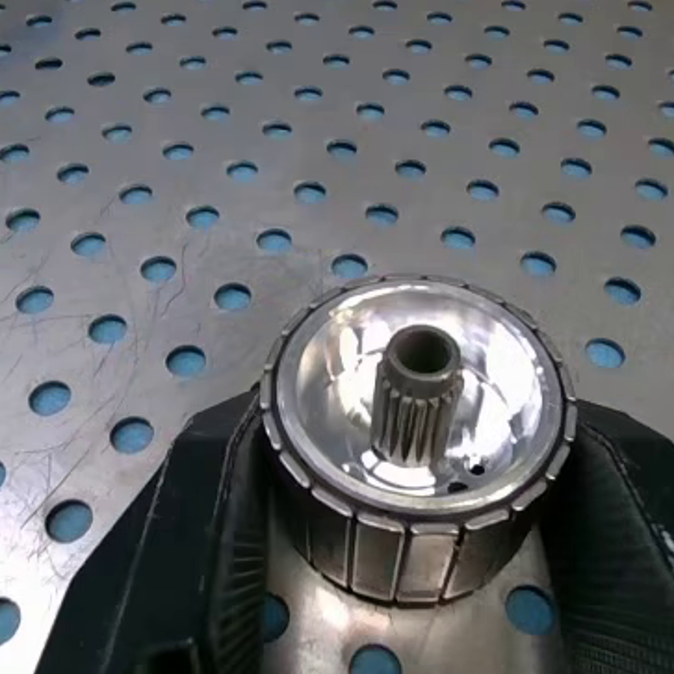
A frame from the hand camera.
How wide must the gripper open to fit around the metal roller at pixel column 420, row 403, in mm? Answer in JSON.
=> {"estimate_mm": 36}
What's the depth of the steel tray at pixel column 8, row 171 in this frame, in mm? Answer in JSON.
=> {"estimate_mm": 147}
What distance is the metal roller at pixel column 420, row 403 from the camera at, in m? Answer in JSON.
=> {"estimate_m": 0.081}
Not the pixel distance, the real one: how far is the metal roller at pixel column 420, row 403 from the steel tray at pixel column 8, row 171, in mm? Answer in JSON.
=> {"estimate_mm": 108}
